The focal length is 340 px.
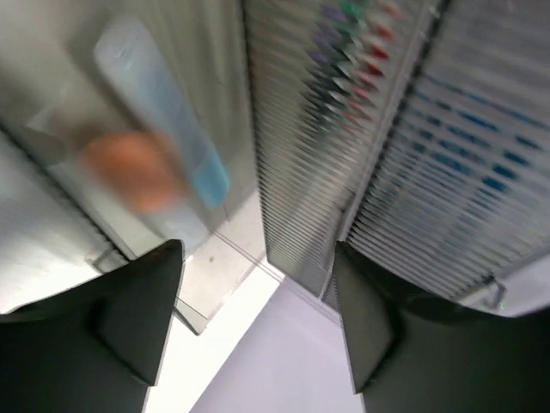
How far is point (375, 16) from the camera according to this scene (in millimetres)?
74

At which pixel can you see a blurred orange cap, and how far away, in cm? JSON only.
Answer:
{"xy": [130, 168], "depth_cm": 16.3}

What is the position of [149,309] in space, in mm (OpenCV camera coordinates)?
(-39, 33, 111)

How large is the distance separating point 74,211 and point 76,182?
0.053ft

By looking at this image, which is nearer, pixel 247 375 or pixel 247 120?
pixel 247 120

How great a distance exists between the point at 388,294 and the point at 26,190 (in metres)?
0.14

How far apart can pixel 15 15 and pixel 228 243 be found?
257 millimetres

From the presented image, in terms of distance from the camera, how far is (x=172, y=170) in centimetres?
19.1

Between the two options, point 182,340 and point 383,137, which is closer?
point 383,137

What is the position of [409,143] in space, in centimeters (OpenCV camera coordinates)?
(3.9, -1.8, 9.3)

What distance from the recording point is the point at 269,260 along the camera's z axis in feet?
0.87

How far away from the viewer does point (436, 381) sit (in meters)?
0.06

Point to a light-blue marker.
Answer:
[176, 138]

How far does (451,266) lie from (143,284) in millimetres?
105

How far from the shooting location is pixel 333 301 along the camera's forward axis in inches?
8.95

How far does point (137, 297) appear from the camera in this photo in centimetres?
10.1

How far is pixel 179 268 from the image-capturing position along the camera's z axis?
0.477 ft

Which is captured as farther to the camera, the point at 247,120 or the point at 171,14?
the point at 247,120

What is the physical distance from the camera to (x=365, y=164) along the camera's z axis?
4.32 inches
